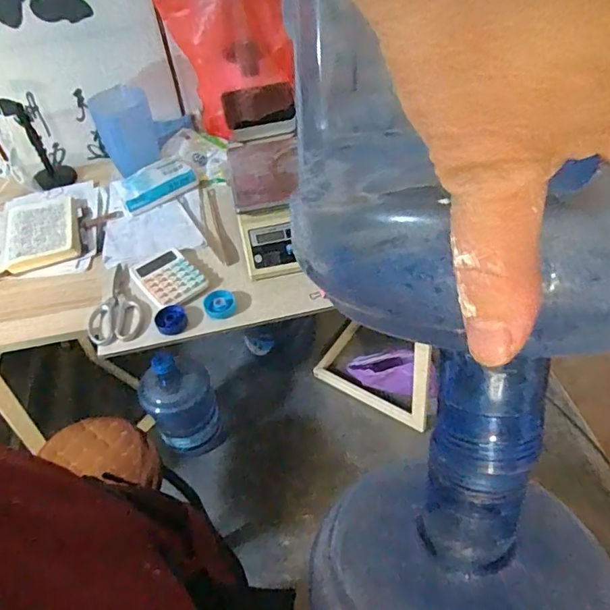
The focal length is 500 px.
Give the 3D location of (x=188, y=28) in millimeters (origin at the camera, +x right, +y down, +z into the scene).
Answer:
(-285, -677, 1226)

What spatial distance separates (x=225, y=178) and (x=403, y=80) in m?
1.156

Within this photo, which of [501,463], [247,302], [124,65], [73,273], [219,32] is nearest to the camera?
[501,463]

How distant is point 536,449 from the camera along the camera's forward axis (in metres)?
0.245

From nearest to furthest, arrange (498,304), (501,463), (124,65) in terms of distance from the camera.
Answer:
(498,304) → (501,463) → (124,65)

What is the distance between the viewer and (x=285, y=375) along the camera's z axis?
181.0 cm

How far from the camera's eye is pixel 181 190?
1.188 meters

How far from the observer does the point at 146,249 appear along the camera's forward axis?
3.509ft

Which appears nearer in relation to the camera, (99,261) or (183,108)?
(99,261)

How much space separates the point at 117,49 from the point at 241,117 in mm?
388

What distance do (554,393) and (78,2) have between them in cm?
176.9

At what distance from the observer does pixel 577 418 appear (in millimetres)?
1586

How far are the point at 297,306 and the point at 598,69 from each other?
2.778ft

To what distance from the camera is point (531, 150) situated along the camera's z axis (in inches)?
4.57

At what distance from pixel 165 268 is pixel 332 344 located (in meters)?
0.916

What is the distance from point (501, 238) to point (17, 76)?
1545mm

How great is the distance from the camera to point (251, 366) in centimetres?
182.3

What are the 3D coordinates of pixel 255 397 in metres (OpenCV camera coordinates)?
(-0.178, 0.331, 1.804)

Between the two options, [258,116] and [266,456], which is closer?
[258,116]

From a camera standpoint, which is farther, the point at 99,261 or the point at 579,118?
the point at 99,261

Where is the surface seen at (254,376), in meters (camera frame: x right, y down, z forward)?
(-0.182, 0.260, 1.817)

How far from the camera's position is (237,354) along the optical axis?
1.826 meters

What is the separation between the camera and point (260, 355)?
5.983 ft
